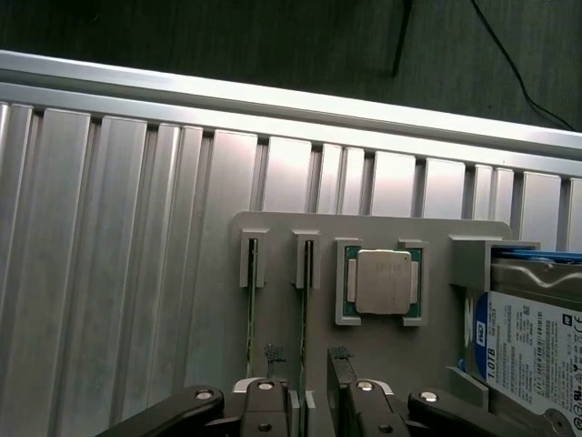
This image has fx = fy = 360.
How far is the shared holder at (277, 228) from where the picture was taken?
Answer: Estimated at 25.4 cm.
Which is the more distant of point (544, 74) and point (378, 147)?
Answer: The more distant is point (544, 74).
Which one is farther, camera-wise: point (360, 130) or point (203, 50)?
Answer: The farther one is point (203, 50).
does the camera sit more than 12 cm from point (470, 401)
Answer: yes
